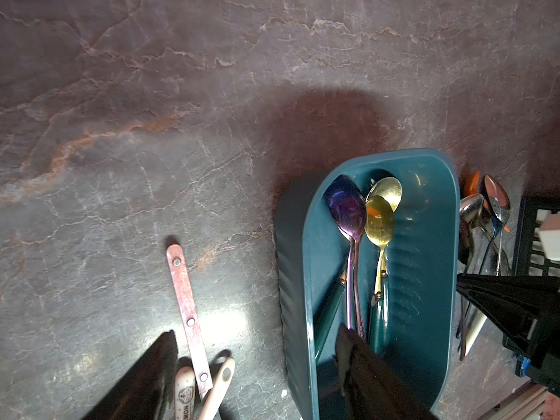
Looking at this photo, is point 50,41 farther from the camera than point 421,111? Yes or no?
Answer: no
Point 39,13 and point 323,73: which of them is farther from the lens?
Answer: point 323,73
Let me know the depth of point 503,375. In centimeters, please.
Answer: 49.2 centimetres
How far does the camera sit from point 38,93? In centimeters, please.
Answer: 12.4 centimetres
